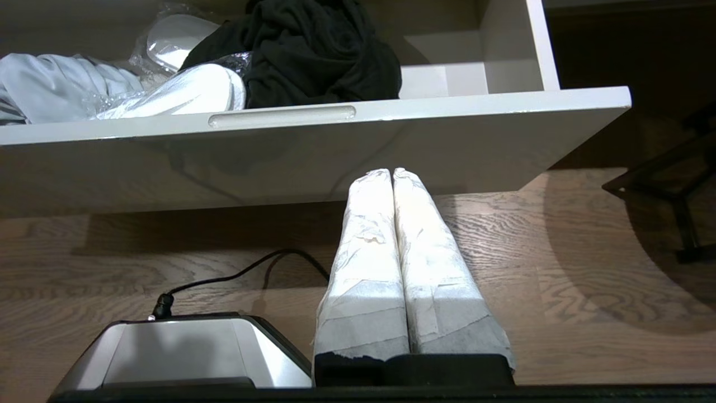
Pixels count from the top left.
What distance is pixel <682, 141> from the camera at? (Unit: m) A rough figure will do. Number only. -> 0.87
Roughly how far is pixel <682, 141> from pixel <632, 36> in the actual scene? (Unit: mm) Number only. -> 304
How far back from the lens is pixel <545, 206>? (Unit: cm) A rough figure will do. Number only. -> 84
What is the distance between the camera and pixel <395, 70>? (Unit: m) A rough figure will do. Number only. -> 0.41
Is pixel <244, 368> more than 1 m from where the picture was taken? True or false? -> false
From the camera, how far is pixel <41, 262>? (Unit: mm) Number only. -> 895
